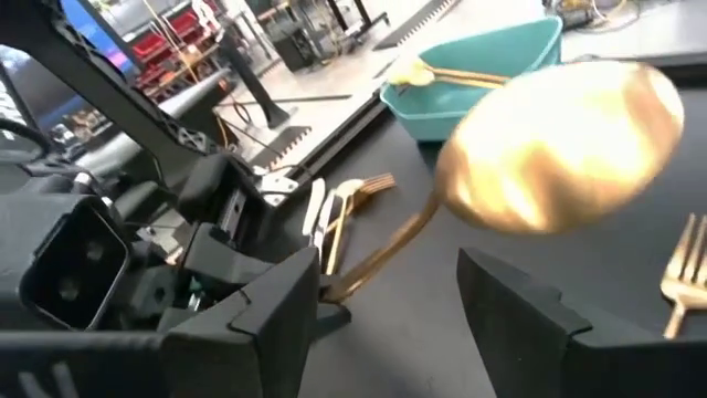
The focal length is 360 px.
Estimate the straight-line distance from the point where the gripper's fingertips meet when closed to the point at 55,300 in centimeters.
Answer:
12.9

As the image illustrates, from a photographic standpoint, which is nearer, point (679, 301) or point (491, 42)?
point (679, 301)

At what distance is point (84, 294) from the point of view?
147 mm

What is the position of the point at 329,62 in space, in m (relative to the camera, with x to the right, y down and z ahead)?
(-0.330, -1.584, 4.114)

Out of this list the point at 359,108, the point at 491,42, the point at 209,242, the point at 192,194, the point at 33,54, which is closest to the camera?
the point at 209,242

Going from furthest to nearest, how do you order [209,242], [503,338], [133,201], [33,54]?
[133,201] > [33,54] > [209,242] > [503,338]

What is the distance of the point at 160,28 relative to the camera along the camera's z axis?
413.0cm

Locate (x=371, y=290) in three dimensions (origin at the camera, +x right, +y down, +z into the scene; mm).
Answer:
(13, 88, 352)

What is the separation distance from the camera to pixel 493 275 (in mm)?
84

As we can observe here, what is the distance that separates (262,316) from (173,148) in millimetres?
420

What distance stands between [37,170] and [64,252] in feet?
0.42

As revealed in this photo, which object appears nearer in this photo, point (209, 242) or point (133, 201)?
point (209, 242)

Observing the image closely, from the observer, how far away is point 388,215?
0.42 metres

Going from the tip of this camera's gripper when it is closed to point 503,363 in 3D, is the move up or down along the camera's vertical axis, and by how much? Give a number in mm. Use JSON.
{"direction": "down", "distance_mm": 18}

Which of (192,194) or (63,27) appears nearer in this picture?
(192,194)

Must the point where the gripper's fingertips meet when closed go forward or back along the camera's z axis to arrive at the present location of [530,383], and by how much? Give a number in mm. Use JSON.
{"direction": "back", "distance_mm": 39}

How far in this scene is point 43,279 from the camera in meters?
0.13

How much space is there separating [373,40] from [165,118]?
3.73 meters

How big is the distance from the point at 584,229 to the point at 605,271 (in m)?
0.04

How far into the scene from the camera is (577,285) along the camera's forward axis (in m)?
0.26

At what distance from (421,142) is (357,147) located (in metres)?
0.13

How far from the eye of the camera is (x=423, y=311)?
0.31m

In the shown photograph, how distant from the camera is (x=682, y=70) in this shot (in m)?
0.35

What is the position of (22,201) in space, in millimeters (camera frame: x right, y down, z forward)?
(-133, 1, 140)

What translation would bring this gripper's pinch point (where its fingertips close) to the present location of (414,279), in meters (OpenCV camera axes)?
(0.042, 0.055, 0.228)

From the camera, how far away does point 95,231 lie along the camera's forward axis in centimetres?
15.2

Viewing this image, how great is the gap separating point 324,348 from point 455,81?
1.225ft
